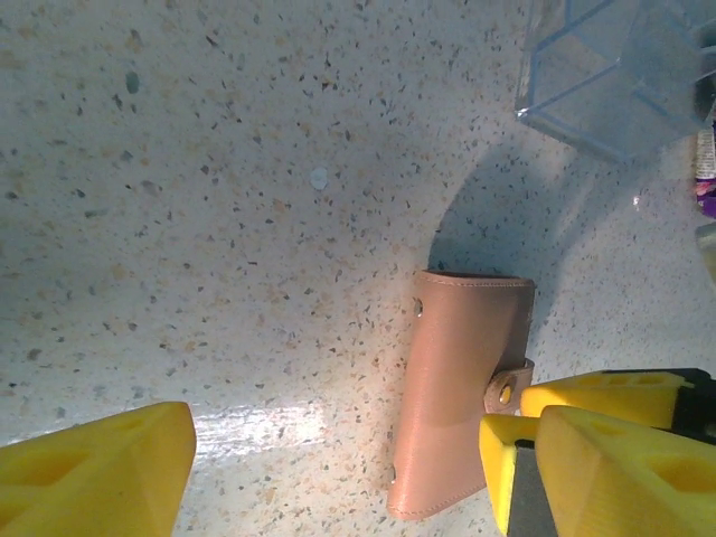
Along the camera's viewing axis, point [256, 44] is 136 mm out.
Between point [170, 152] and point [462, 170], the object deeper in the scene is point [462, 170].
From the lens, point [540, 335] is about 253 mm away.
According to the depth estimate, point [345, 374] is 175 mm from the camera.
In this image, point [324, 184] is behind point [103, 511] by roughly 94 mm.
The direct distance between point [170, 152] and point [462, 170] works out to 124 mm.
